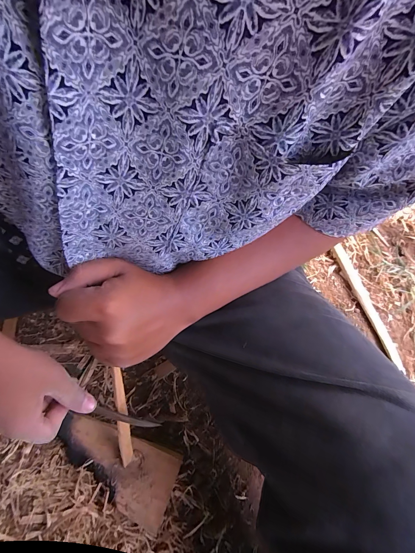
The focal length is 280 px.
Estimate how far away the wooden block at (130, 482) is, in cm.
37.8
